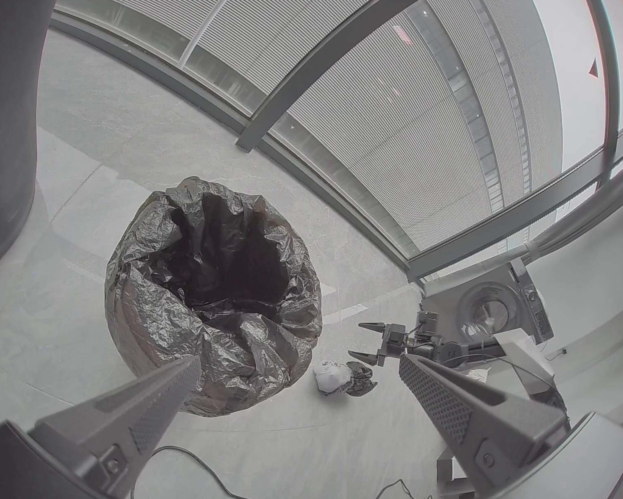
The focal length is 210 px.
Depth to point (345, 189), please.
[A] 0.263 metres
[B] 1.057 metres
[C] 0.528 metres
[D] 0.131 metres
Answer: B
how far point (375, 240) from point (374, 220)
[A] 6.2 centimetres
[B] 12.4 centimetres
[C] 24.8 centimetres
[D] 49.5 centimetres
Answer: B
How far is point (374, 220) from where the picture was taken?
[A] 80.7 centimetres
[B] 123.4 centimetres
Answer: B
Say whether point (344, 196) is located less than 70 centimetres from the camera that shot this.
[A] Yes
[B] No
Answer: B
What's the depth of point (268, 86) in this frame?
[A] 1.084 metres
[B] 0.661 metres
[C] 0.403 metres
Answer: B
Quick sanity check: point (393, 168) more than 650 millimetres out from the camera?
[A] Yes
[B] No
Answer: A
